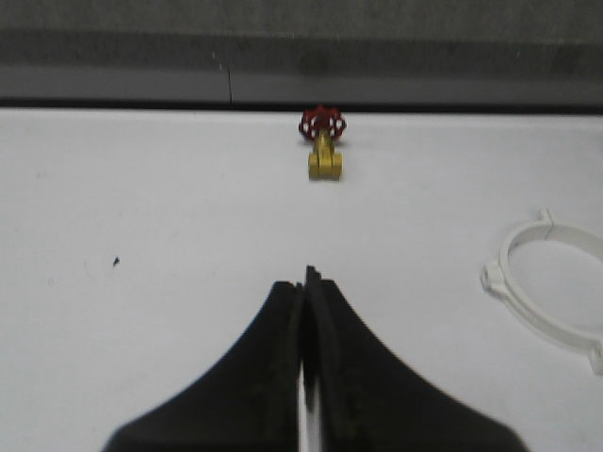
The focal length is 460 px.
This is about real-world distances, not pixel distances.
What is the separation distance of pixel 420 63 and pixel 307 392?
19.14 inches

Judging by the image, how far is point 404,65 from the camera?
0.53m

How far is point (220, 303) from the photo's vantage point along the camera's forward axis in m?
0.38

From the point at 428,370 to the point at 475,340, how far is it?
0.159ft

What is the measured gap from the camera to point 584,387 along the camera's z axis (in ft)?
1.09

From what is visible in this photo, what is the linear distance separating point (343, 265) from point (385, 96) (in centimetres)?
25.5

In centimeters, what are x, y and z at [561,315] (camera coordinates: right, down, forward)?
(21.0, 9.0, 37.8)

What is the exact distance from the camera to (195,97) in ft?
1.85

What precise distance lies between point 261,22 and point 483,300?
0.37 metres

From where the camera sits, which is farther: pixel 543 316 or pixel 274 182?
pixel 274 182

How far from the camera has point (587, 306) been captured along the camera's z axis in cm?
38.5

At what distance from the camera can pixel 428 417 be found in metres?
0.06

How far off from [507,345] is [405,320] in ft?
0.25

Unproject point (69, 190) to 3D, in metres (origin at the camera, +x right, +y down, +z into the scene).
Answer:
(-0.232, -0.014, 0.463)

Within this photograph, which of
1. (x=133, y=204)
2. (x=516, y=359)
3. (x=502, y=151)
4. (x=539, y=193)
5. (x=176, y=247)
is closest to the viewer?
(x=516, y=359)

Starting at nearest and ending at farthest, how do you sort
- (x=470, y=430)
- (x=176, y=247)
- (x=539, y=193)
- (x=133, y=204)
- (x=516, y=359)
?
(x=470, y=430)
(x=516, y=359)
(x=176, y=247)
(x=133, y=204)
(x=539, y=193)

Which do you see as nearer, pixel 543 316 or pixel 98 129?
pixel 543 316

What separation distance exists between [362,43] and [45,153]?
36.2 centimetres

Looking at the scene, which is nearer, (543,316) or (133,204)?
(543,316)

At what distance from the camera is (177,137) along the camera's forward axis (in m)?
0.53

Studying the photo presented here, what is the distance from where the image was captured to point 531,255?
16.69 inches

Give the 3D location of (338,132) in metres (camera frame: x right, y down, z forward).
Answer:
(0.041, -0.081, 0.515)

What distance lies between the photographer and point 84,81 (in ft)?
1.77
